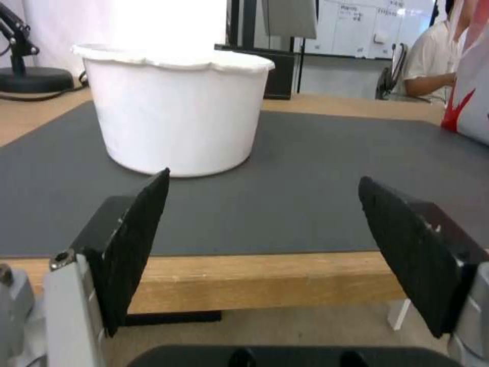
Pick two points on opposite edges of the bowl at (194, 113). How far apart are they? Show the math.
Physical size: about 18.5 cm
Edge pixels: (95, 109), (258, 116)
Size in pixels = sqrt((258 - 95)^2 + (116 - 109)^2) = 163 px
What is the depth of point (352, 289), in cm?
19.0
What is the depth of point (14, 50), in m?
0.537
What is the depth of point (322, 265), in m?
0.190
